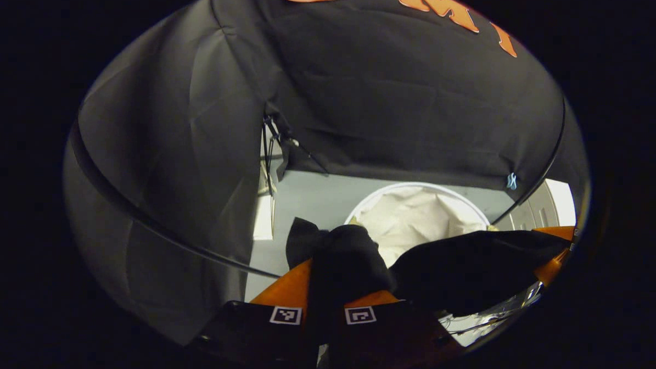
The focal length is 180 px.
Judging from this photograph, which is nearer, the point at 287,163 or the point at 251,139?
the point at 251,139

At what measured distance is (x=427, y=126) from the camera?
2.101ft

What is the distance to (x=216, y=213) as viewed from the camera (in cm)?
56.9

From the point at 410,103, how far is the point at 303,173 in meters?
0.720

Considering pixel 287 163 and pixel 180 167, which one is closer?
pixel 180 167

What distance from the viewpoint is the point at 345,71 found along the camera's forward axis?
53.4 cm

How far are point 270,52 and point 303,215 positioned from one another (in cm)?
88.1

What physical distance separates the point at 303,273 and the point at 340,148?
820mm

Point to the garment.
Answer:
[352, 257]

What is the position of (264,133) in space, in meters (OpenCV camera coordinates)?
(-0.290, -0.268, 0.739)

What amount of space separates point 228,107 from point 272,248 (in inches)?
28.78

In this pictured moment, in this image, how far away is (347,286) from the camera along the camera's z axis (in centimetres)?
9.2

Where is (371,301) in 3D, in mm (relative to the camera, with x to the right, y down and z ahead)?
(26, 77, 79)

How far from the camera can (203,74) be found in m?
0.377

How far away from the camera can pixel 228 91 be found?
1.643 ft

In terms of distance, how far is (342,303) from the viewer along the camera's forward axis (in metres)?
0.078

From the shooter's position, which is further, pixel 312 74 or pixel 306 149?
pixel 306 149

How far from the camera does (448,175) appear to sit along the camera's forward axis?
0.778 m

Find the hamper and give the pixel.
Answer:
(412, 189)
